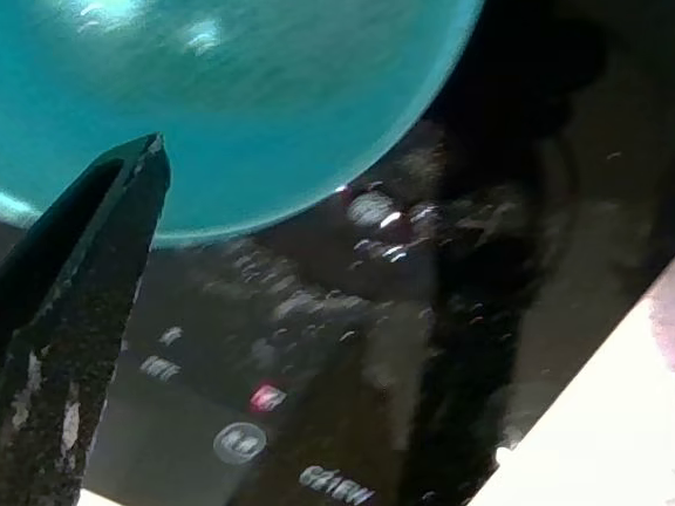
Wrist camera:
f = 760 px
**Give me the range from the camera to the black cooktop at 372,327. A rough figure will do.**
around 20 centimetres

**which is deeper the surface at 600,189 or the surface at 122,467**
the surface at 122,467

**Taking depth into account, what's the distance between the black cooktop at 372,327 and the surface at 549,333? A rough figure will do.**
around 5 centimetres

**camera to the surface at 408,396 distance pls
A rough figure will do.**
around 22 centimetres

**The surface at 402,422: less than 50 centimetres from camera?**
yep

**Less than 10 centimetres from the camera: is that where the surface at 506,230 is?**
nope

**Does the surface at 549,333 appear deeper in the image than the surface at 665,1?**
yep

